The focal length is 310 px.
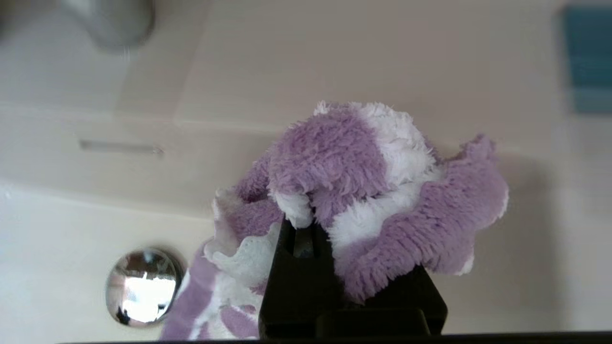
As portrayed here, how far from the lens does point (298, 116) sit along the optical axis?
8.67 inches

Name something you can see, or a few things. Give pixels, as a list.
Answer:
- towel [373,191]

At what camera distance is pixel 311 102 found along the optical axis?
0.722ft

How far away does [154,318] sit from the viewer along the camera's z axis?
242 millimetres
